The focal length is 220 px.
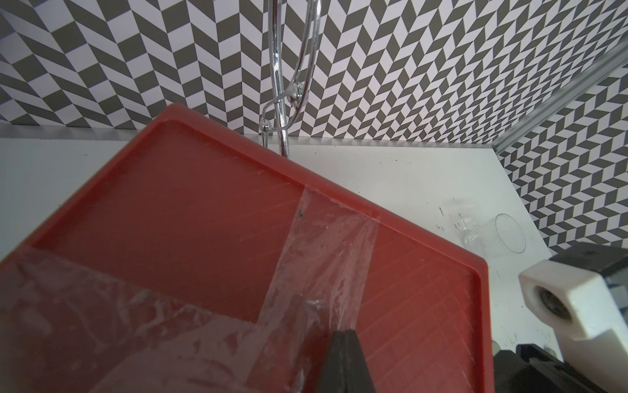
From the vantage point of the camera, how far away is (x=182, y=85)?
33.1cm

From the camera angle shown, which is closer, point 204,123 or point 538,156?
point 204,123

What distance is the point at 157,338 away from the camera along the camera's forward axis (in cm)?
8.6

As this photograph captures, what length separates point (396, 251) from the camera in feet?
0.435

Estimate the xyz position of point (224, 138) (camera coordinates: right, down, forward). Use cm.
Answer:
(-5.6, -3.4, 12.8)

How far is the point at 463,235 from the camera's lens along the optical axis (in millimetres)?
498

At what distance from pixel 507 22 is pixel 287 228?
515 millimetres

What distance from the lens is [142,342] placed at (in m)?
0.084

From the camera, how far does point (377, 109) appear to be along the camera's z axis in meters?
0.469

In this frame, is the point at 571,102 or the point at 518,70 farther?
the point at 571,102

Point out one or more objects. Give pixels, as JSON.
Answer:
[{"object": "clear tape", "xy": [322, 245]}]

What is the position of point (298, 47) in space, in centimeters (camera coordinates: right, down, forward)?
(-3.4, -20.8, 32.1)

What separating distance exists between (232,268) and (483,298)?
14.6 centimetres

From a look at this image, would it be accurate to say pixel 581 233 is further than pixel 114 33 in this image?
Yes

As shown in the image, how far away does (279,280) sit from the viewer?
0.106 meters

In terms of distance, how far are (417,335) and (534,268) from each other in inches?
3.78

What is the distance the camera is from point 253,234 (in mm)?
112

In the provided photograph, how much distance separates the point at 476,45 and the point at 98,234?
553 mm
